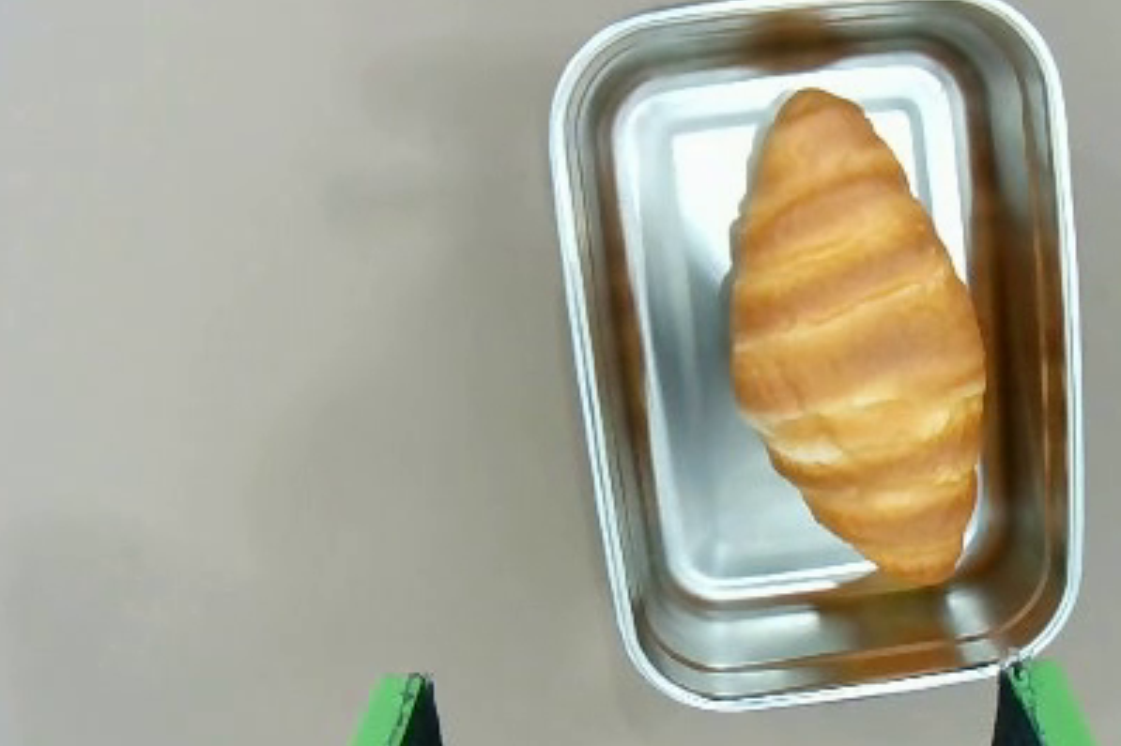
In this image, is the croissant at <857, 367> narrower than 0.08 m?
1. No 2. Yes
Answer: 2.
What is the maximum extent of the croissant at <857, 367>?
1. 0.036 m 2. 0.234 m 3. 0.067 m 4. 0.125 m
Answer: 4.
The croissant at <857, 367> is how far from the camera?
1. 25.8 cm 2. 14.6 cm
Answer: 1.
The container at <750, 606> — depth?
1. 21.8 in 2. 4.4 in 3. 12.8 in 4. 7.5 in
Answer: 3.
